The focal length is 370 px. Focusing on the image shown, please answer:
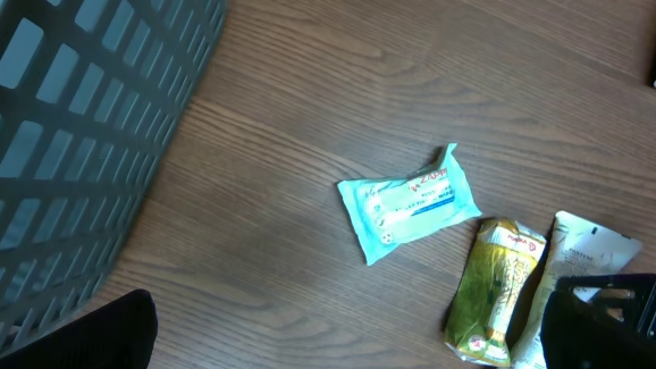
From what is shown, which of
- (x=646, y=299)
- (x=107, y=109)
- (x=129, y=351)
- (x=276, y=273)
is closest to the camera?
(x=129, y=351)

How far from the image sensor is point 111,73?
0.209 m

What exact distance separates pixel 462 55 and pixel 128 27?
31.8 centimetres

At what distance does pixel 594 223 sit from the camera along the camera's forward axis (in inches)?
15.28

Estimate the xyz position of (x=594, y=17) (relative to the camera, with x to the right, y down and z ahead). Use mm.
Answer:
(301, -189, 398)

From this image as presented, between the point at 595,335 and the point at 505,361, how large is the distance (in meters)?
0.309

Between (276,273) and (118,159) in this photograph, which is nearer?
(118,159)

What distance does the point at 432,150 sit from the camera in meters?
0.382

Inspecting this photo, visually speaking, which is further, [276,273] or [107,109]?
[276,273]

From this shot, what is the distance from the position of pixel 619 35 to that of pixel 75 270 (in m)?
0.578

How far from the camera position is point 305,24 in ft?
1.251

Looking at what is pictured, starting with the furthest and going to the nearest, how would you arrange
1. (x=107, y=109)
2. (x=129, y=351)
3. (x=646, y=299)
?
(x=646, y=299), (x=107, y=109), (x=129, y=351)

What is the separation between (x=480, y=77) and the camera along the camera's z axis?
1.274ft

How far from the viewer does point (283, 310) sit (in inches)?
14.49

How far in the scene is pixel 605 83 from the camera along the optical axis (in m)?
0.395

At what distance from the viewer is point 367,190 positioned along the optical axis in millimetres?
351

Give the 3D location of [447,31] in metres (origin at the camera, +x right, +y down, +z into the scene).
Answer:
(0.129, -0.165, 0.389)

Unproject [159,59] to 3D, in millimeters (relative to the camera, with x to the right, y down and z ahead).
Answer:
(-117, -87, 260)

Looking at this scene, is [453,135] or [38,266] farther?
[453,135]

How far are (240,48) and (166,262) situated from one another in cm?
22.5

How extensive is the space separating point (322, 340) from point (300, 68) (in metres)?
0.275

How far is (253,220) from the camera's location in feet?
1.215

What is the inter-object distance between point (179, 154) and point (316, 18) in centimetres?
19.6
